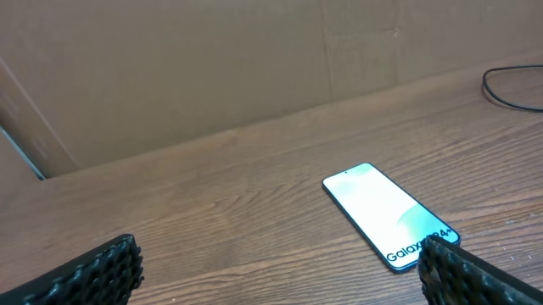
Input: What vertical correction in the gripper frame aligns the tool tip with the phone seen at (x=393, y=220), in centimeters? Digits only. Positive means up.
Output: -12.0
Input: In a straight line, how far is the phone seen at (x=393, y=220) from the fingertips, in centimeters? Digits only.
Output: 23.7
